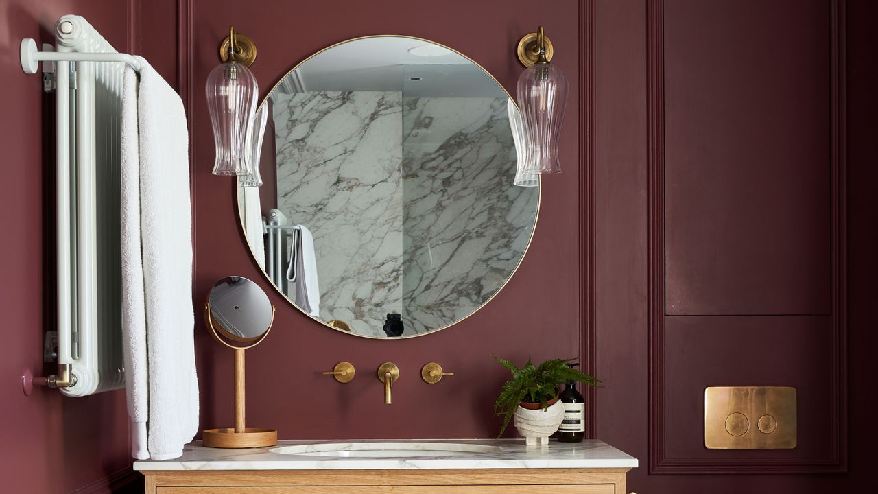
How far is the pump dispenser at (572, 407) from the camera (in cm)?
201.0
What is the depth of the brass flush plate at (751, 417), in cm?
216.6
